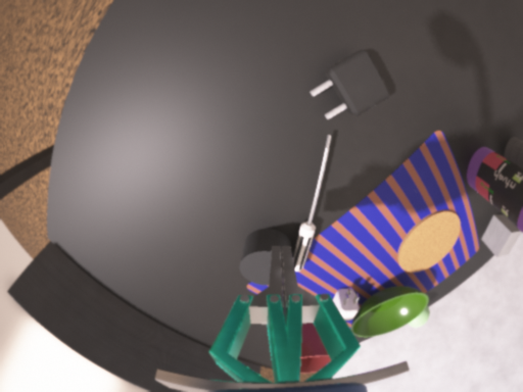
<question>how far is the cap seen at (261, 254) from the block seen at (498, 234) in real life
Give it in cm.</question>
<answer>32.0 cm</answer>
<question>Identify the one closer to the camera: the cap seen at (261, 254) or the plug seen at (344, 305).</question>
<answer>the cap</answer>
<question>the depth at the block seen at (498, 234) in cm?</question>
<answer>16.1 cm</answer>
